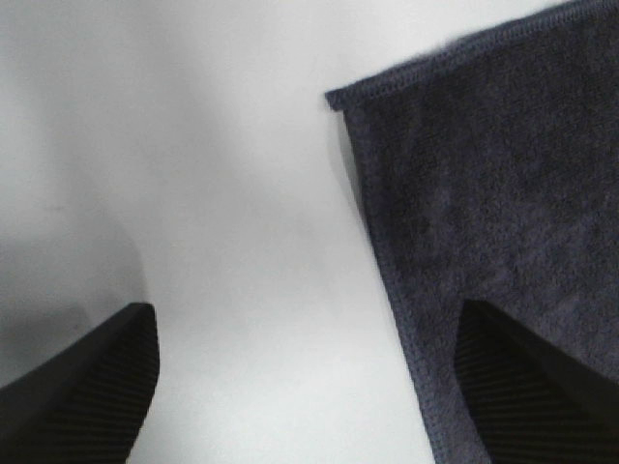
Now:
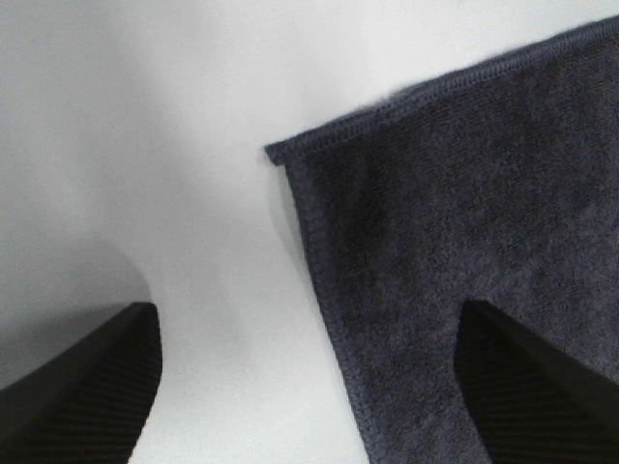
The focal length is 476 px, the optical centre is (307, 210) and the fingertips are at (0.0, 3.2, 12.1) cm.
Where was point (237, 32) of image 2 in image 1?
out of view
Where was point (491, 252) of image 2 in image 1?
[545, 206]
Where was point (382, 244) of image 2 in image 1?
[435, 191]
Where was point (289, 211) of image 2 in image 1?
[347, 155]
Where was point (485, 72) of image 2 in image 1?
[542, 22]
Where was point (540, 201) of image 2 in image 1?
[596, 156]
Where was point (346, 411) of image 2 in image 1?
[397, 351]
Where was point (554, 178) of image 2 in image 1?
[613, 132]
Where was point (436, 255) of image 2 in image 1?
[488, 205]
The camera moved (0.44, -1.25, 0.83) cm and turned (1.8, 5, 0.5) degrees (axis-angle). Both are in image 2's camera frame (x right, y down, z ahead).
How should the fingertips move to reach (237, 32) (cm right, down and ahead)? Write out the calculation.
Same point in image 1: out of view, so can't triangulate
Depth ≈ 12.5 cm
Right of the camera = (x - centre x) · depth / focal length = (237 - 307) · 12.5 / 476 = -1.8 cm
Down from the camera = (y - centre y) · depth / focal length = (32 - 210) · 12.5 / 476 = -4.7 cm
Offset = (right, down, depth) - fingertips = (-1.8, -4.7, 12.5) - (0.0, 3.2, 12.1) = (-1.8, -7.9, 0.4) cm
Between the fingers? no
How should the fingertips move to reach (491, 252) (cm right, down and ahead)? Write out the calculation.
Same point in image 1: (545, 206)
Lens distortion: small
With the camera's turn undone = (545, 206) rotated by (-1.8, -5, -0.5) degrees = (495, 219)
Disparity in y = 219 - 252 = -33 px
Pixels from centre = 219 - 210 = 9 px
Depth = (focal length · move down - pixels from centre · move ahead) / disparity = (476 · (-1.25) - 9 · 0.83) / (-33) = (-595 - 7.47) / (-33) = -602.47 / (-33) = 18.3 cm
Right of the camera = (x - centre x) · depth / focal length = (491 - 307) · 18.3 / 476 = 7.1 cm
Down from the camera = (y - centre y) · depth / focal length = (252 - 210) · 18.3 / 476 = 1.6 cm
Offset = (right, down, depth) - fingertips = (7.1, 1.6, 18.3) - (0.0, 3.2, 12.1) = (7.1, -1.6, 6.2) cm
Between the fingers? no
